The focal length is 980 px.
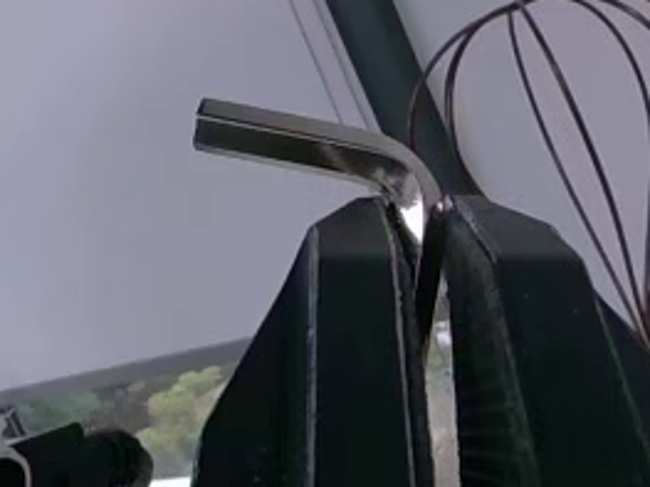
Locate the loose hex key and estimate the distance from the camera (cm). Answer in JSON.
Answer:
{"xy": [300, 144], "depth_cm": 10.2}

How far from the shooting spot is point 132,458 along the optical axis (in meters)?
0.20

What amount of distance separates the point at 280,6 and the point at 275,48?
39mm

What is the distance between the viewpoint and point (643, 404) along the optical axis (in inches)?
2.69

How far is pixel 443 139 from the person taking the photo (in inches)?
31.60

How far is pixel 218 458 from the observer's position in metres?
0.07

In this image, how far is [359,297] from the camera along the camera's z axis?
3.00 inches

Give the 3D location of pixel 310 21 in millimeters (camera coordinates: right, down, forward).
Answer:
(-13, -194, 838)

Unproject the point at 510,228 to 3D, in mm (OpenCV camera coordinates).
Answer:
(16, -1, 86)

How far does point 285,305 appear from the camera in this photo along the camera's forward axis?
0.08 meters

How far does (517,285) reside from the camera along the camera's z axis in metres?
0.08

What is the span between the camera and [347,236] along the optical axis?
85 mm
